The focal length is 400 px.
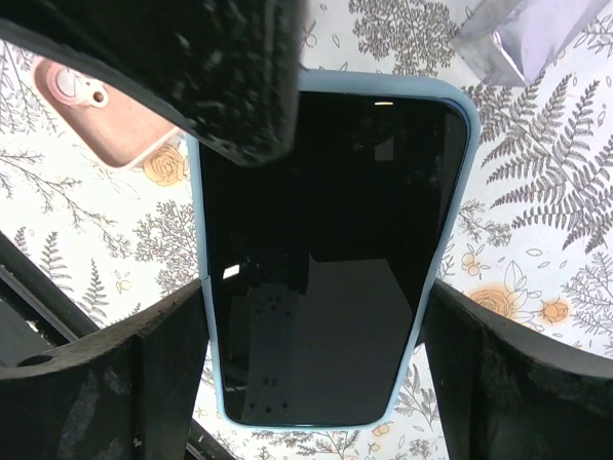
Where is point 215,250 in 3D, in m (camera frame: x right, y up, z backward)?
(-0.027, -0.006, -0.120)

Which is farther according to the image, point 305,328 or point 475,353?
point 305,328

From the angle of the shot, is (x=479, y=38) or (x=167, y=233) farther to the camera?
(x=167, y=233)

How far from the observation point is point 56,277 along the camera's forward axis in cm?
27.8

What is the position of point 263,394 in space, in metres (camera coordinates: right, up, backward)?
(-0.017, -0.065, -0.158)

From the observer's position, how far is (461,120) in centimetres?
9.9

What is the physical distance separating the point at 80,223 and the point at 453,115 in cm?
25.2

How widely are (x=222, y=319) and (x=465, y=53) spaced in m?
0.21

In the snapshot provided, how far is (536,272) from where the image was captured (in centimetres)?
29.1

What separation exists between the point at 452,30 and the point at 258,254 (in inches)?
8.03

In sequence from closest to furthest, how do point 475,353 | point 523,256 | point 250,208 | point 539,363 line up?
1. point 539,363
2. point 475,353
3. point 250,208
4. point 523,256

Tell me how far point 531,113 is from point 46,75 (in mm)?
299

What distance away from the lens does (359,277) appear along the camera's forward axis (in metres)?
0.13

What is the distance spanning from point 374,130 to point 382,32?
0.17 meters

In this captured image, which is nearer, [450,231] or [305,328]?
[450,231]

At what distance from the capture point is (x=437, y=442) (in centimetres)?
33.4

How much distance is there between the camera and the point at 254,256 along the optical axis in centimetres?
12.2

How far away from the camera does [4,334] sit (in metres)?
0.29

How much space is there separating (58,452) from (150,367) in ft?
0.10

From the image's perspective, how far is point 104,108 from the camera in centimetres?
24.4

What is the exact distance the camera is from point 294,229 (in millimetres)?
116

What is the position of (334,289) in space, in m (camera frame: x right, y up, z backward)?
(0.009, -0.019, -0.129)

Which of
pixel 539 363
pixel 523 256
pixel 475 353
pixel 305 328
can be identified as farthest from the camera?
pixel 523 256
